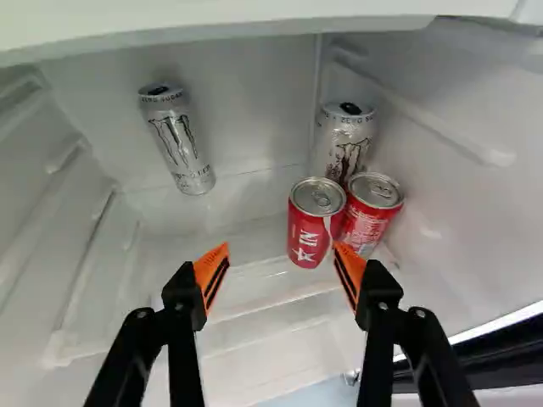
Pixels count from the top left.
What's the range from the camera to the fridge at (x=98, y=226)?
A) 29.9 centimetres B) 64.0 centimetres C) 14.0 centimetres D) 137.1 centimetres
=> A
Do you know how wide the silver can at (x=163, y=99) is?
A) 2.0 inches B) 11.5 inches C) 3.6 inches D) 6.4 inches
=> A
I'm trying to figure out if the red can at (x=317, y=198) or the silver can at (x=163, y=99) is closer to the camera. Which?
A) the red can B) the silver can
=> A
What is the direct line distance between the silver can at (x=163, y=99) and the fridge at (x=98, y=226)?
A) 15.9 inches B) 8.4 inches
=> B
